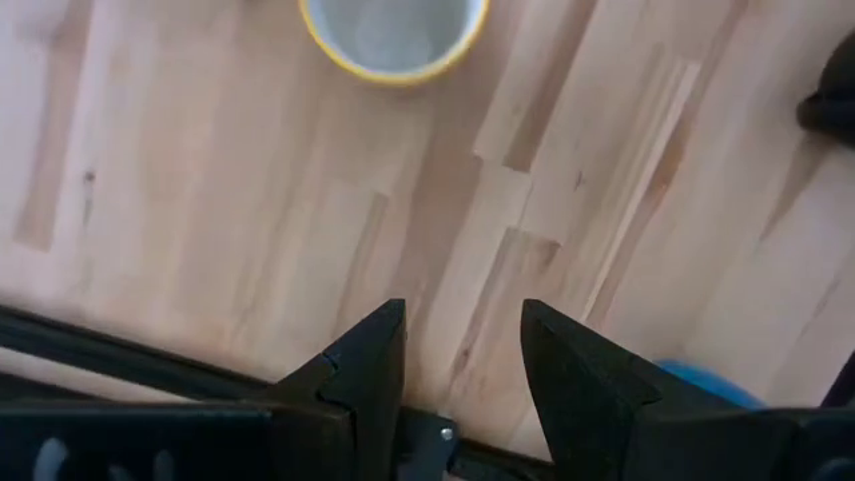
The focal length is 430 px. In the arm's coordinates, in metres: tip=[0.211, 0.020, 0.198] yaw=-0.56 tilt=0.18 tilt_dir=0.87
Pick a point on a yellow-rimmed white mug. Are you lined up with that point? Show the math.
Yellow-rimmed white mug: at (396, 40)
Where the gripper would land: (438, 220)
Gap right in the image ~ -0.029 m
Gap up in the image ~ 0.123 m
Image right, in the arm's axes = (cos(yaw), sin(yaw)) = (cos(-0.56), sin(-0.56)) = (0.847, -0.531)
Image up, in the arm's axes = (-sin(yaw), cos(yaw)) = (0.531, 0.847)
Move = gap right * image right + gap up * image up = -0.029 * (0.847, -0.531) + 0.123 * (0.531, 0.847) = (0.041, 0.120) m
New position = tip + move = (0.211, 0.020) + (0.041, 0.120) = (0.252, 0.140) m
Distance to move = sqrt(0.041**2 + 0.120**2) = 0.127 m
Lined up (within 0.02 m)? 0.127 >= 0.02, so no
